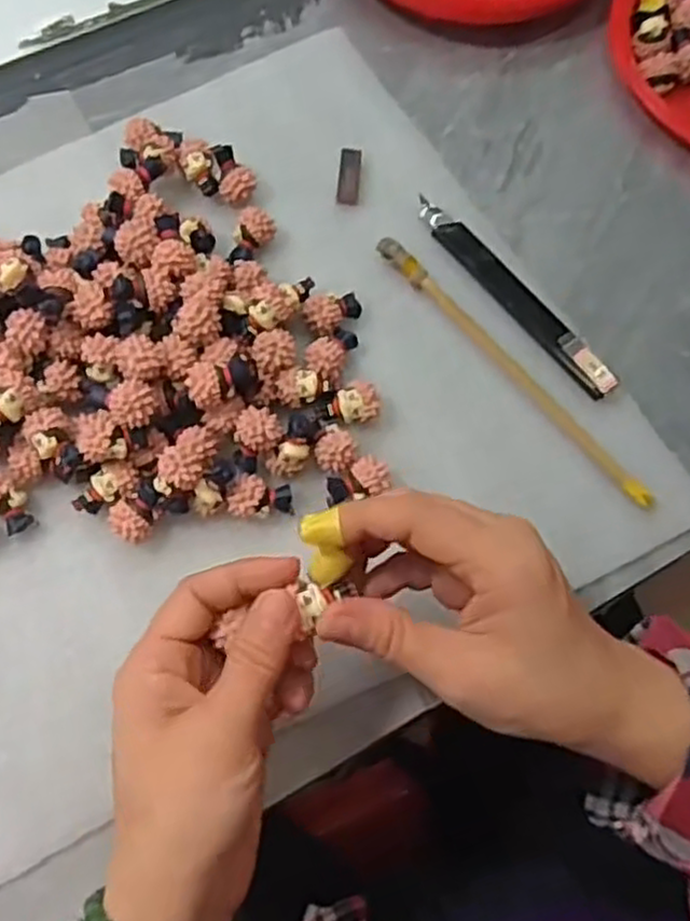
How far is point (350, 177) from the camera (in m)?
0.414
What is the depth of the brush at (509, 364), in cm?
37.7
